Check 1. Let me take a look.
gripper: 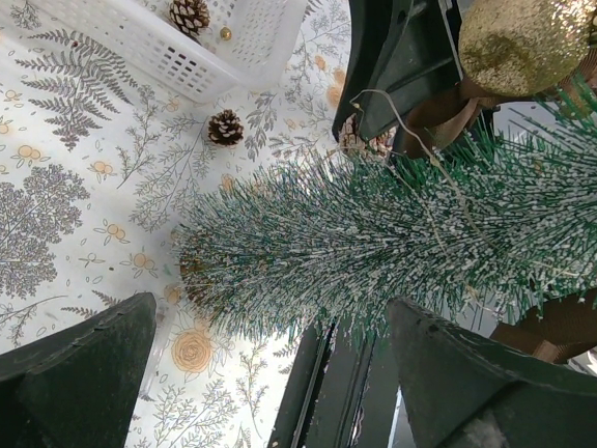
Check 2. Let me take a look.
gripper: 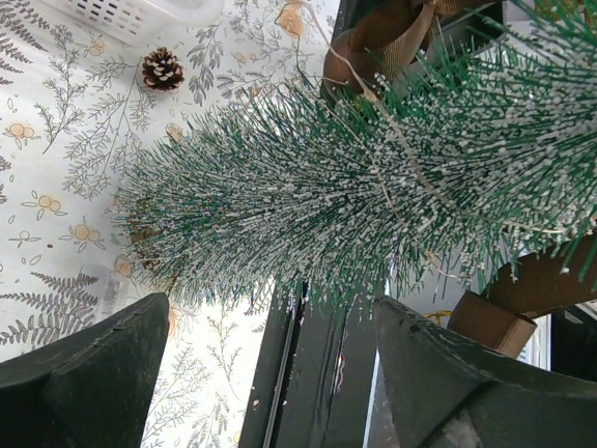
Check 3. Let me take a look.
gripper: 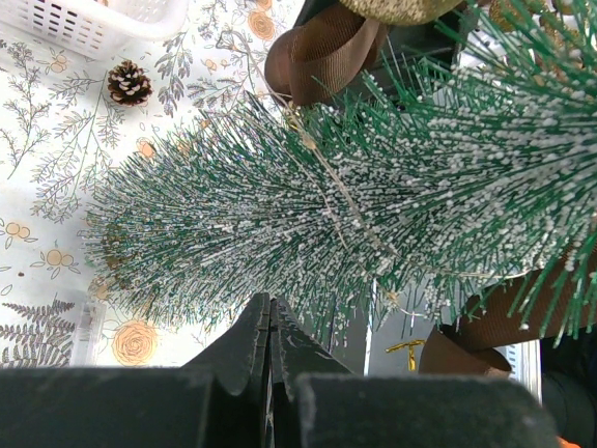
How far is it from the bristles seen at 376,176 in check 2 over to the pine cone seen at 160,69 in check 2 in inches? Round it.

Looks like 12in.

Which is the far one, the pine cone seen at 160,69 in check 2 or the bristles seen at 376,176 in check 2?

The pine cone, I'd say.

